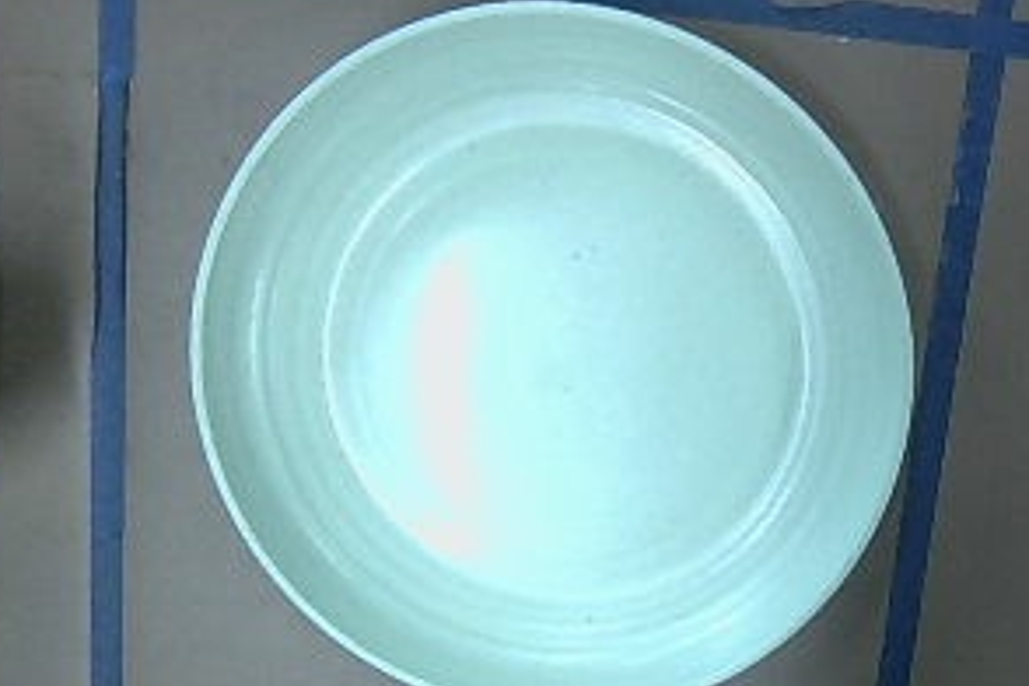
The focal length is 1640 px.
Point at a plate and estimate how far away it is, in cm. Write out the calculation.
Position in the image: (547, 351)
Edges: (193, 308), (907, 410)
Apparent size = √((907 - 193)² + (410 - 308)²) = 721 px
Physical size ≈ 19.6 cm
Depth = focal length × physical size / apparent size = 1640 × 19.6 / 721 = 44.6 cm
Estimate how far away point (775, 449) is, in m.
0.471
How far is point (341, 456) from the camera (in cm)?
46.6
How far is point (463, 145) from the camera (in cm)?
44.3
